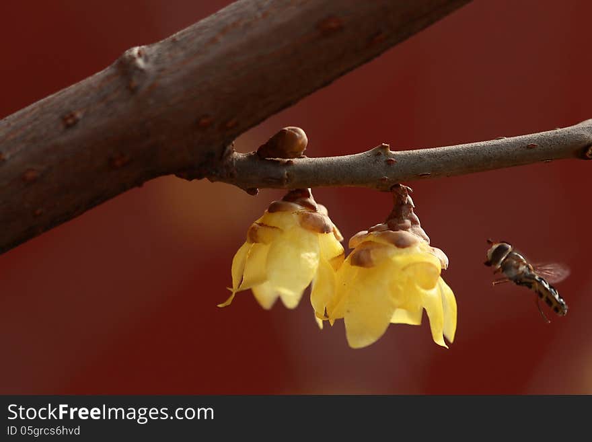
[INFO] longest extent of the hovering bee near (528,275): 13 mm
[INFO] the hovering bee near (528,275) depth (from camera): 137 mm
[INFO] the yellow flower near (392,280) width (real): 17 mm
